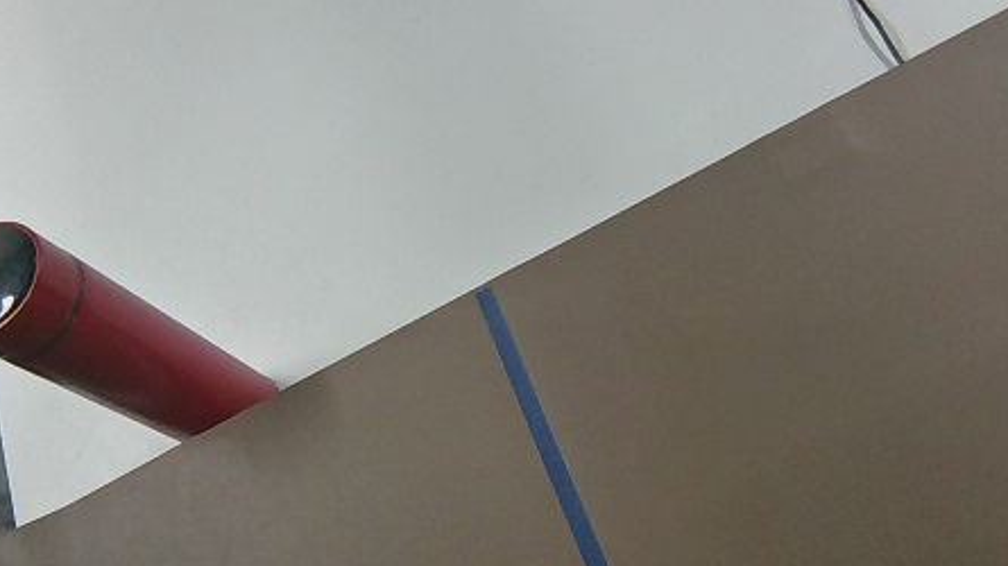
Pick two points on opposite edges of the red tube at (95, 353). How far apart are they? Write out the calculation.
True size ~ 6.0 cm
Edge pixels: (73, 391), (132, 294)
Apparent size = sqrt((132 - 73)**2 + (391 - 294)**2) = 114 px
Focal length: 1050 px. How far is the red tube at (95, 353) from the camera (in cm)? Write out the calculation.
Depth = focal length * true size / apparent size = 1050 * 6.0 / 114 = 55.3 cm
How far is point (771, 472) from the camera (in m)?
0.50
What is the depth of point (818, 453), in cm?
49.8
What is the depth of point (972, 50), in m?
0.54
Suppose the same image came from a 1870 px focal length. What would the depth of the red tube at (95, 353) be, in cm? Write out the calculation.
Depth = focal length * true size / apparent size = 1870 * 6.0 / 114 = 98.4 cm
